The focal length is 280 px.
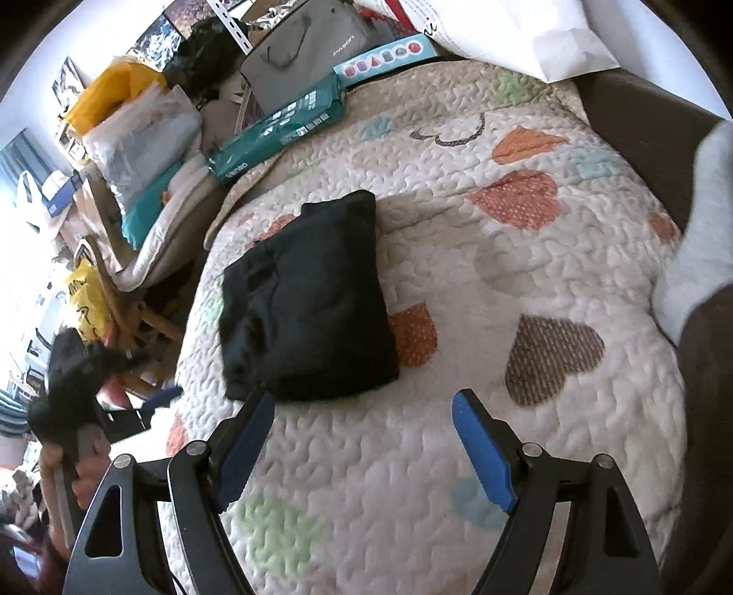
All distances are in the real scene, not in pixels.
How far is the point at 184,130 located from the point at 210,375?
0.748 metres

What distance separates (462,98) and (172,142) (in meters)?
0.754

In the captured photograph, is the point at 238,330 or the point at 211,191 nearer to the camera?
the point at 238,330

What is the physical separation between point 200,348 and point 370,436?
269 millimetres

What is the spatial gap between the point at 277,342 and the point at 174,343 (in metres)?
0.978

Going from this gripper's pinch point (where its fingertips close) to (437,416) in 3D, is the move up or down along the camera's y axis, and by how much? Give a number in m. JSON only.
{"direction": "down", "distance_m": 0.035}

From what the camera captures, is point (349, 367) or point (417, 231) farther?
point (417, 231)

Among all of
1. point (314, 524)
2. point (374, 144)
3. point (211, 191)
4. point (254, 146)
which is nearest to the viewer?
point (314, 524)

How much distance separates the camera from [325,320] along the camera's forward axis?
0.192 meters

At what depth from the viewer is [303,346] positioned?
0.623 ft

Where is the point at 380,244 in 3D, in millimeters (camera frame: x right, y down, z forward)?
(19, -75, 292)

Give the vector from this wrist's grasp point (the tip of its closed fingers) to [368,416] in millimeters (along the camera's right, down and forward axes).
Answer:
(3, 42, 81)

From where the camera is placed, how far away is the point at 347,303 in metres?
0.191

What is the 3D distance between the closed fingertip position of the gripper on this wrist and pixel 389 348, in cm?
6.2

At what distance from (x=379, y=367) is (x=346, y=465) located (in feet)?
0.276

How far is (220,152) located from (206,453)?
688mm

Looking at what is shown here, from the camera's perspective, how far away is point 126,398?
62.9 centimetres

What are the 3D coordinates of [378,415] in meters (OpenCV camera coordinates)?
(0.013, 0.077, 0.206)

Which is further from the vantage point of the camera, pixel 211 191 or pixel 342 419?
pixel 211 191

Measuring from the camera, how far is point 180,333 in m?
0.909

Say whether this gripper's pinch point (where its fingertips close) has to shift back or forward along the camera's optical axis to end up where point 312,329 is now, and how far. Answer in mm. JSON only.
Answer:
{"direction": "forward", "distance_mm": 63}

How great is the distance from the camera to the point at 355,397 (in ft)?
0.729

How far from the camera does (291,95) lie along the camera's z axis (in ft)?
1.765

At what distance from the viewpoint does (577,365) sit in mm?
152

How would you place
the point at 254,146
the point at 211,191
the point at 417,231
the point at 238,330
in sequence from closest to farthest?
the point at 238,330, the point at 417,231, the point at 254,146, the point at 211,191

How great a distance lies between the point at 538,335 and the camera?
6.99 inches

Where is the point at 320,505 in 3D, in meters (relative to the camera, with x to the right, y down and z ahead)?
(-0.032, 0.148, 0.181)
